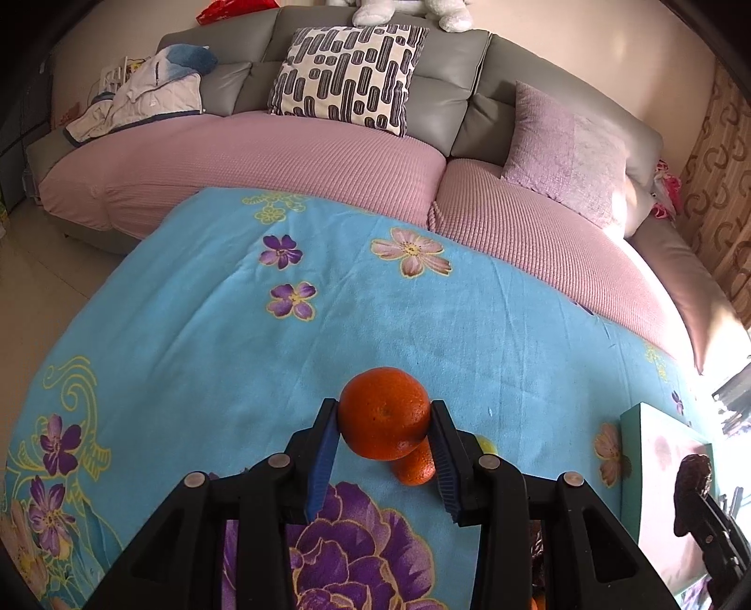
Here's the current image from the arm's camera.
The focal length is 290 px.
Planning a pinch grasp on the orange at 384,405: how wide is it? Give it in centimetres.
Around 3.6 cm
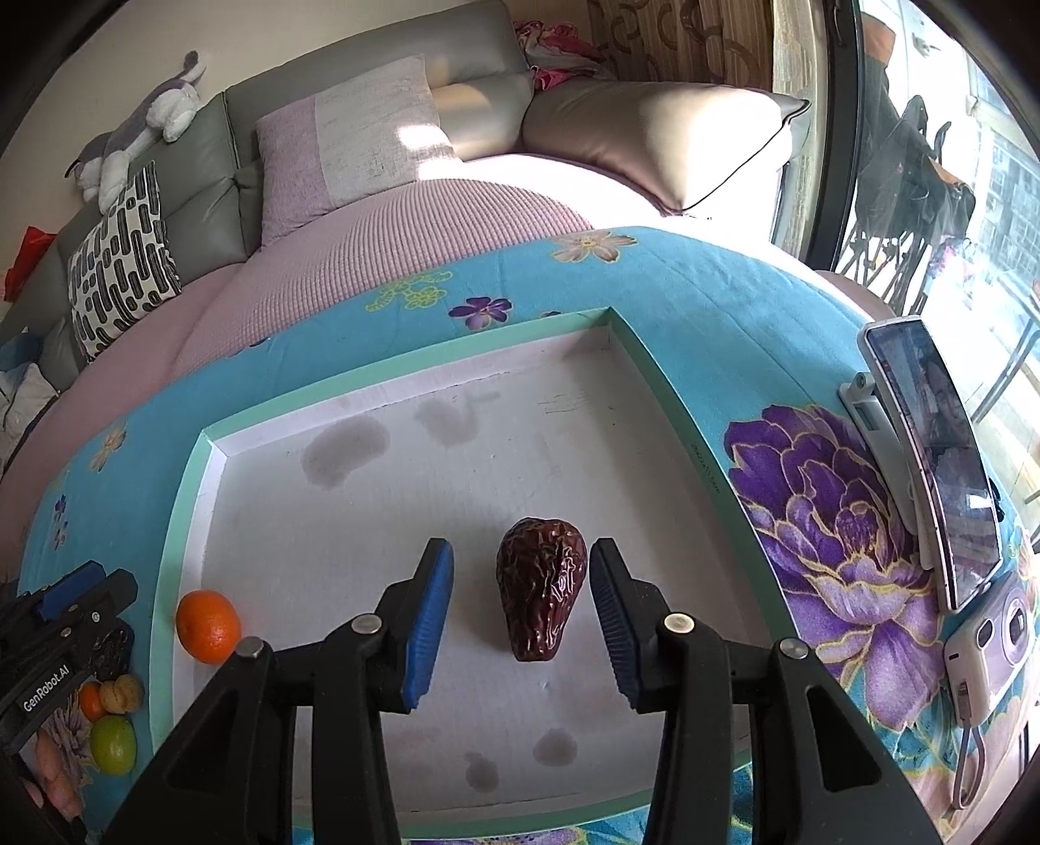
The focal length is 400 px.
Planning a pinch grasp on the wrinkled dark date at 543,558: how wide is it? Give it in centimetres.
Around 2.9 cm
